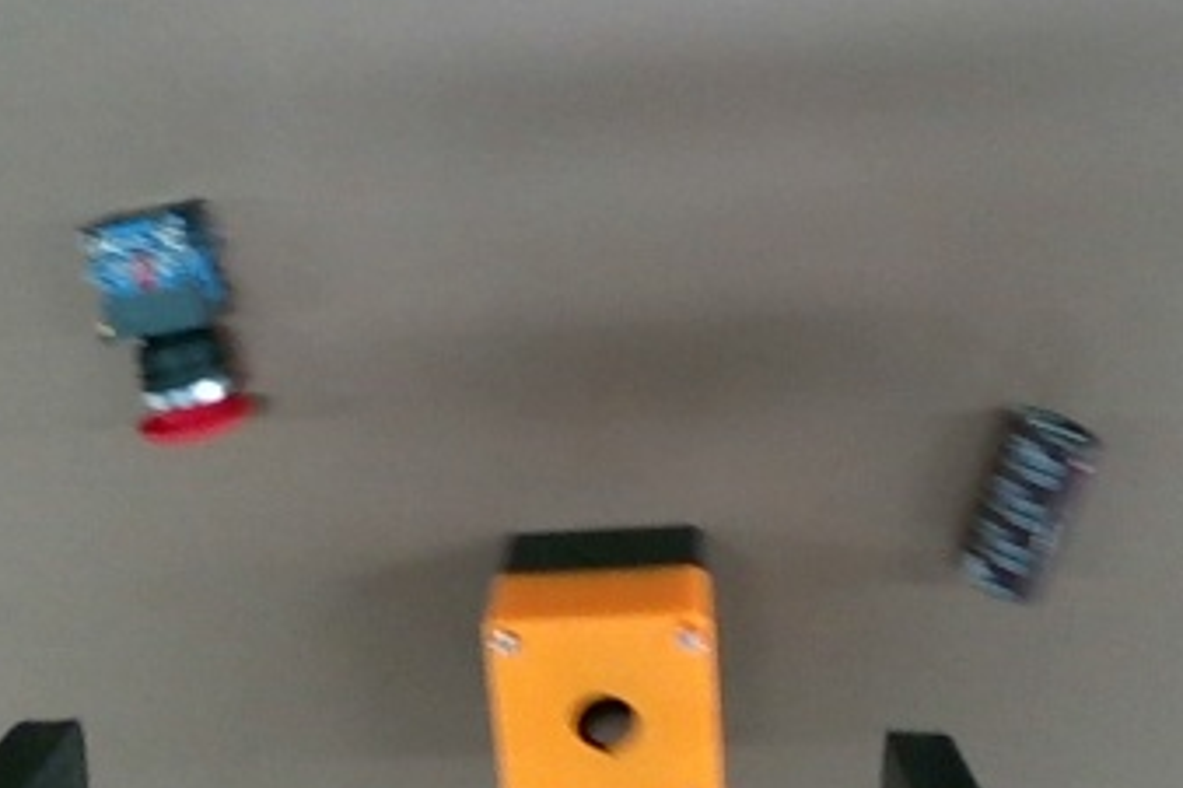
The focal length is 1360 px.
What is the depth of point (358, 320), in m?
0.475
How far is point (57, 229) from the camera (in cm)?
47.0
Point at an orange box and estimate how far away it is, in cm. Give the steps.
Pixel: (603, 618)
Edges: (489, 686), (716, 673)
Size in pixels = sqrt((716 - 489)^2 + (686 - 673)^2) = 227 px
Real size: about 7.5 cm
Distance from the camera = focal length * real size / size in pixels = 1360 * 7.5 / 227 = 44.9 cm
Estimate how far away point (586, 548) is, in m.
0.494
